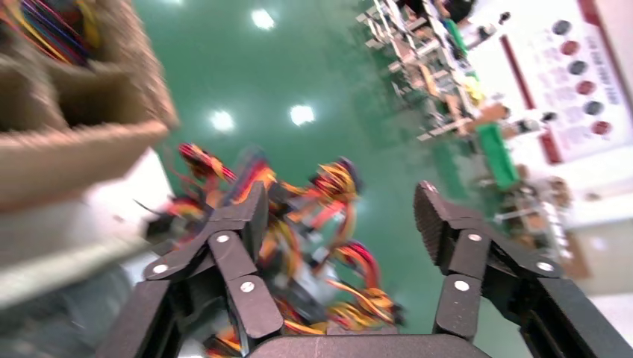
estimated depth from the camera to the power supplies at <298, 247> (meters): 0.35
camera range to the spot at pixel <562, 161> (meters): 3.23
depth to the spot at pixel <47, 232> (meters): 0.41
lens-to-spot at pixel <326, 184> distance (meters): 0.40
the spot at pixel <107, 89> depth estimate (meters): 0.38
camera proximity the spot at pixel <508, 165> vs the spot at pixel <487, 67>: spot at pixel <508, 165>
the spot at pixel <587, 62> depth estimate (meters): 3.03
